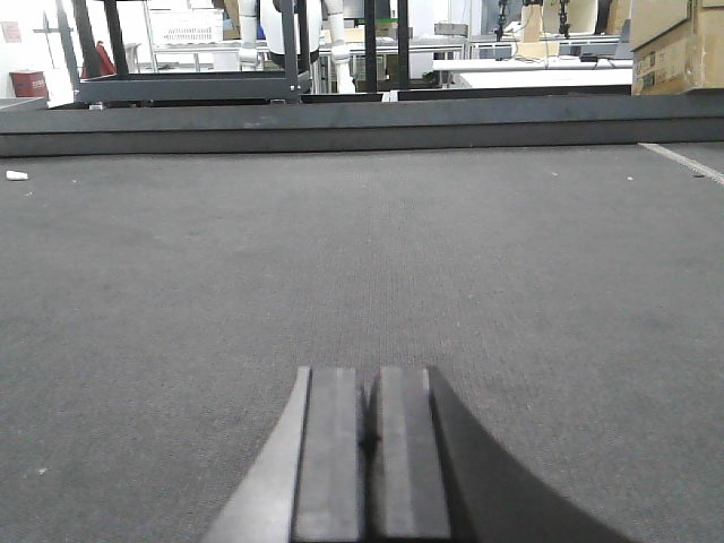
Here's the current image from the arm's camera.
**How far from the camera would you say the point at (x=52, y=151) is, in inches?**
38.4 inches.

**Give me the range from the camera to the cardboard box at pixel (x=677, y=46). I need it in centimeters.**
91.4 centimeters.

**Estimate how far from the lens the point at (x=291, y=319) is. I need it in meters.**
0.434 meters.

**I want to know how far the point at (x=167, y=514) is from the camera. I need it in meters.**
0.266 meters.

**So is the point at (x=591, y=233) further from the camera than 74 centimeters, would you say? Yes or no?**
No.

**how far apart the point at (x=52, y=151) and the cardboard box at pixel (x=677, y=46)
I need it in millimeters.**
1059 millimeters.

